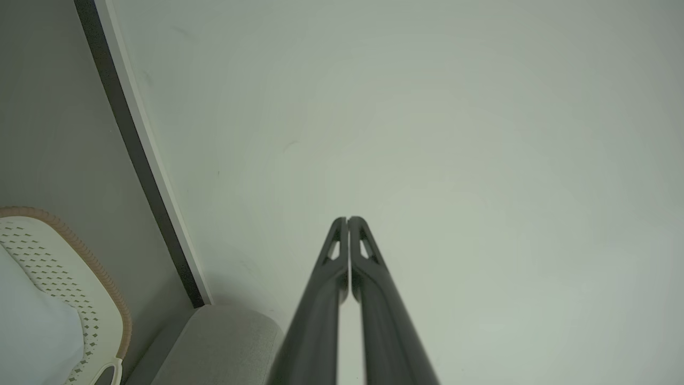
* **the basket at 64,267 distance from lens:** 35 centimetres
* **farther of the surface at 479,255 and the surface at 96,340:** The surface at 479,255
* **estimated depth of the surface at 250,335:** 63 centimetres
